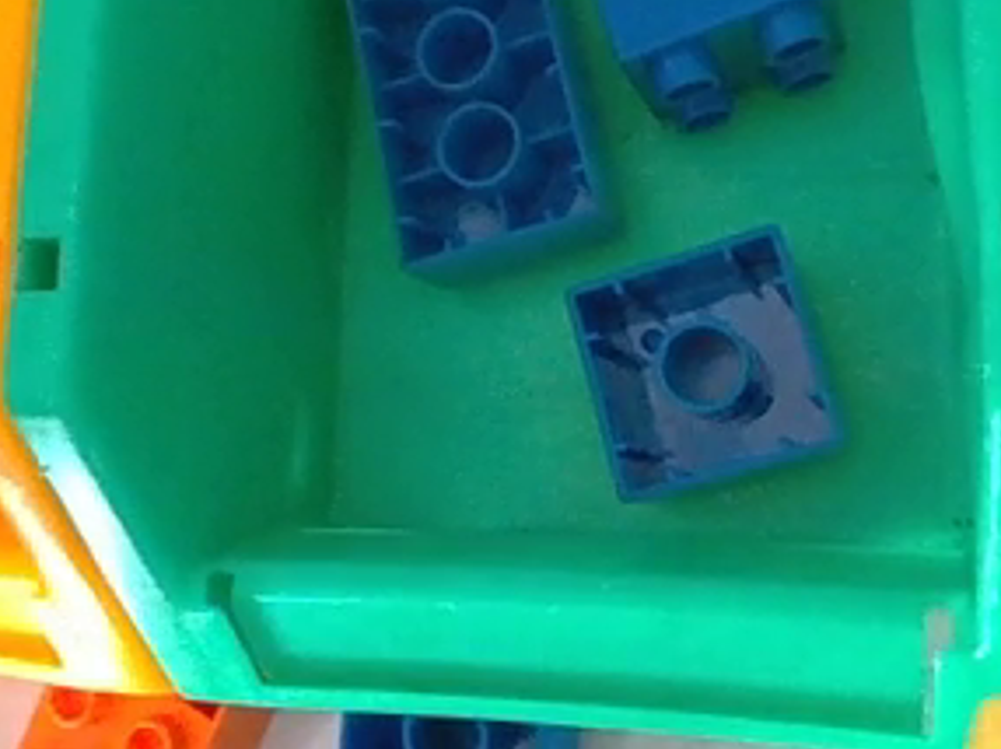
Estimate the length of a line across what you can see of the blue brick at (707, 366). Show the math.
Real span ≈ 3.2 cm
Endpoints: (597, 400), (815, 334)
Span in pixels = sqrt((815 - 597)^2 + (400 - 334)^2) = 228 px
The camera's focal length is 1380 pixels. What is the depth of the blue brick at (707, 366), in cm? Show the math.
Distance from the camera = focal length * real span / span in pixels = 1380 * 3.2 / 228 = 19.4 cm
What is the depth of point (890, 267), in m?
0.207
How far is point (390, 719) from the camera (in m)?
0.202
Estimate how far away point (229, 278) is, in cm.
19.8
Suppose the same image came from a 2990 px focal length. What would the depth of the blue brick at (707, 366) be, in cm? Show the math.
Distance from the camera = focal length * real span / span in pixels = 2990 * 3.2 / 228 = 42.0 cm
